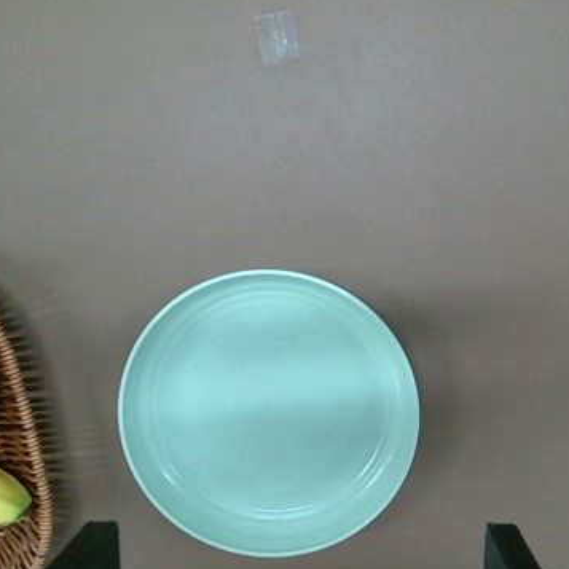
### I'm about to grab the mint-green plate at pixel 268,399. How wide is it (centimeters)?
19.6 centimeters

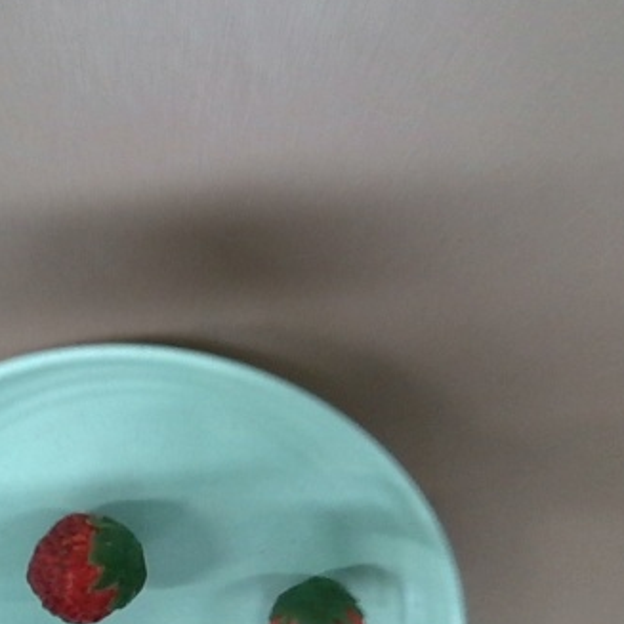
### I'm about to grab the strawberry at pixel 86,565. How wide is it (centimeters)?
3.1 centimeters

